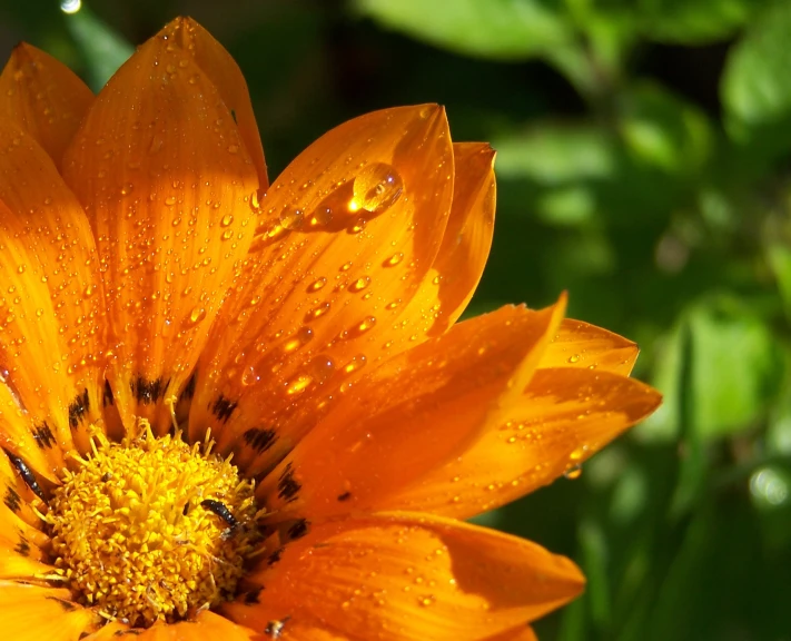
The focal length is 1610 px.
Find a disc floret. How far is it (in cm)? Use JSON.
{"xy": [152, 529], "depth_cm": 12.3}
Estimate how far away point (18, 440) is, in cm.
12.2
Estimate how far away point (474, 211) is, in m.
0.12
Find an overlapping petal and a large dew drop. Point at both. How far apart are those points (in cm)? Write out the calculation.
Overlapping petal: at (327, 276), depth: about 12.0 cm
Large dew drop: at (377, 187), depth: about 11.8 cm
Gap in the image plane: about 0.7 cm
Depth gap = 12.0 - 11.8 = 0.2 cm
Distance = sqrt(gap in the image plane^2 + depth gap^2) = sqrt(0.7^2 + 0.2^2) = 0.7 cm
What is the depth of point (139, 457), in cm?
12.7
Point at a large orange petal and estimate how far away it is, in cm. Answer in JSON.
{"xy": [160, 216], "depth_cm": 11.9}
